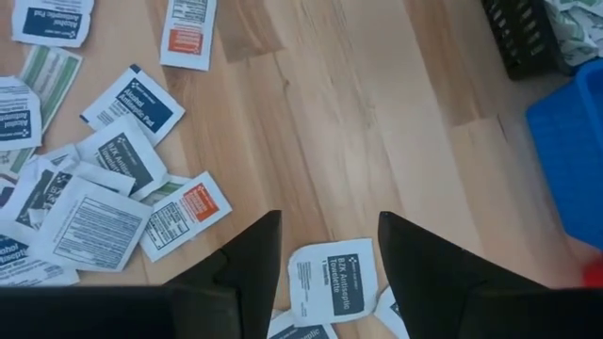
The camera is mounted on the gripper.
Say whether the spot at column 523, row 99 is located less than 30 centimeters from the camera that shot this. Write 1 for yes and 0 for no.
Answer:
1
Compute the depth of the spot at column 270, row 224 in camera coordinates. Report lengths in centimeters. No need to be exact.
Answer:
~9 centimeters
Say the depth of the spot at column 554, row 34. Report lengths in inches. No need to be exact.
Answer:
~6 inches
